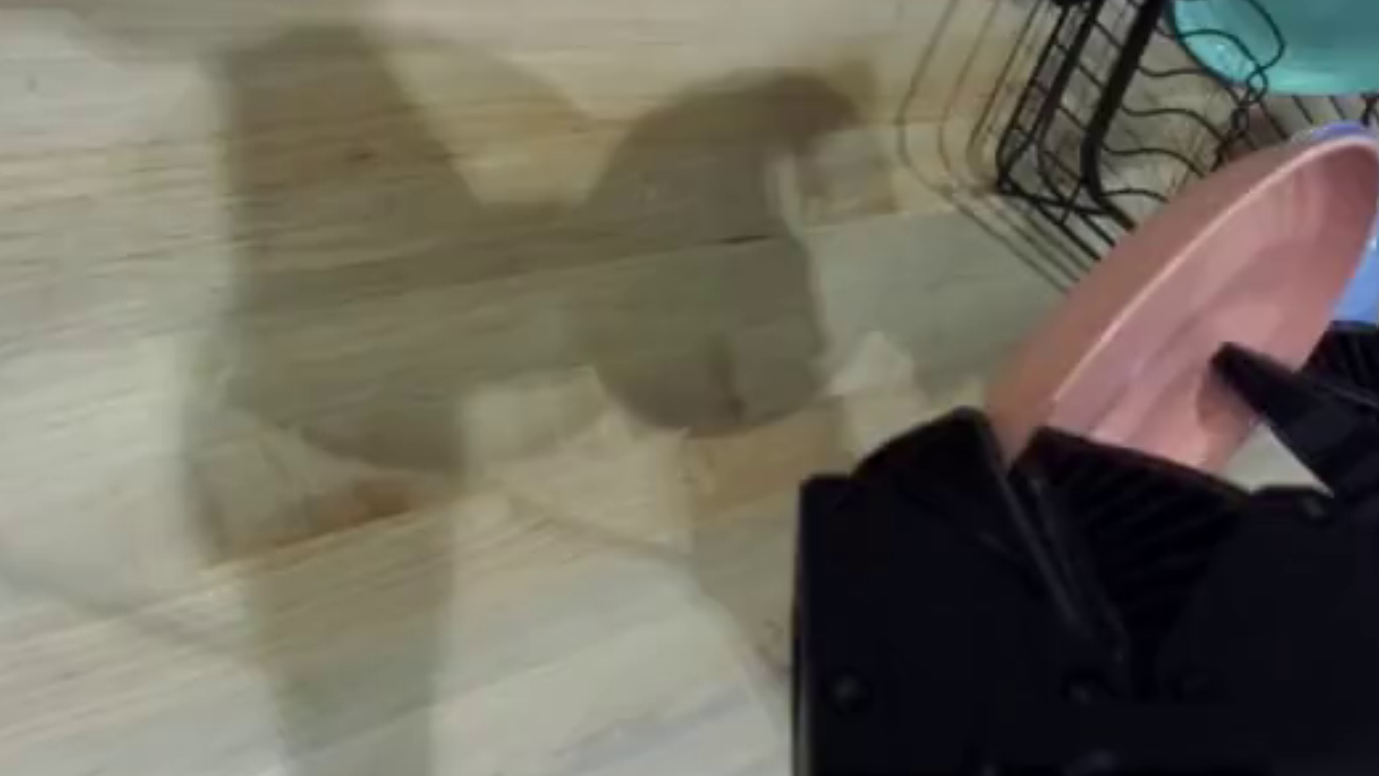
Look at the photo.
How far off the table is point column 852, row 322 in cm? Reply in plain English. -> It's 0.0 centimeters up.
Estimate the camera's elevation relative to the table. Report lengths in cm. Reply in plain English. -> It's 40.7 centimeters up.
